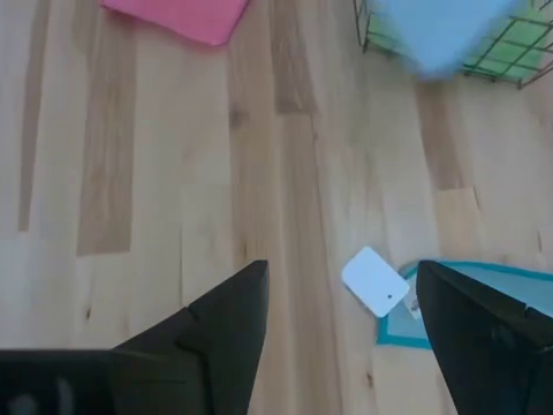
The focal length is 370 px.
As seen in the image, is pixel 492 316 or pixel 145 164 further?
pixel 145 164

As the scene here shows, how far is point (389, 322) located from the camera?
0.939 ft

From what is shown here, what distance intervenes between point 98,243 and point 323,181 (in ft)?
0.656

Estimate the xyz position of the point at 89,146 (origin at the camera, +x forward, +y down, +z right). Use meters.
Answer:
(0.356, -0.055, -0.170)

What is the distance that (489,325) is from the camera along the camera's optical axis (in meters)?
0.067

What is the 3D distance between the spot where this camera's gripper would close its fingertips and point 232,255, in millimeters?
220

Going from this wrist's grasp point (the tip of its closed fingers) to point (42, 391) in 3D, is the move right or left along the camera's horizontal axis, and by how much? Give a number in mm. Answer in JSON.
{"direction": "left", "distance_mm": 43}

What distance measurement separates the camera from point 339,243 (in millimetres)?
315

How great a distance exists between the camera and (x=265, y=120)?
0.349 m

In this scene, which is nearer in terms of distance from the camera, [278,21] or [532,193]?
[532,193]

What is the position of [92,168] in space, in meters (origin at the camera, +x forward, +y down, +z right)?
(0.350, -0.035, -0.164)

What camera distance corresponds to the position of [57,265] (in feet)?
1.082

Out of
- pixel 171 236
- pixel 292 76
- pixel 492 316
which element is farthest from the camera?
pixel 292 76

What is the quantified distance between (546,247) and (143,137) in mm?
368

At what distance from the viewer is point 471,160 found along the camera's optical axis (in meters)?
0.323

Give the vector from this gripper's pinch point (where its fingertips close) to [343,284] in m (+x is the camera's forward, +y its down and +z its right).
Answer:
(0.198, 0.044, 0.036)

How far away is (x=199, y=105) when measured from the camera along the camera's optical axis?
35.8cm

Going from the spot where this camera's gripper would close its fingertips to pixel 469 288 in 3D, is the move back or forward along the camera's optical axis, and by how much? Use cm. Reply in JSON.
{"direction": "back", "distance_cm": 2.8}

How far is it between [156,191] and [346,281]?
182 mm

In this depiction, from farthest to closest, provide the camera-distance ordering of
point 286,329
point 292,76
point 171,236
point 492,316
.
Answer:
1. point 292,76
2. point 171,236
3. point 286,329
4. point 492,316

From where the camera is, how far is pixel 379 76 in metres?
0.352

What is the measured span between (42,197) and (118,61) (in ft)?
0.481

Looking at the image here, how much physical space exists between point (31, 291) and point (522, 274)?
40.2 cm

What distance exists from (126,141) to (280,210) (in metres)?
0.157

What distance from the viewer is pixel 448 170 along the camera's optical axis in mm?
323

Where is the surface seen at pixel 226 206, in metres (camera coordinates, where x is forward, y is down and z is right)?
(0.331, 0.000, -0.043)

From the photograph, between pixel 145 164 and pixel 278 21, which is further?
pixel 278 21
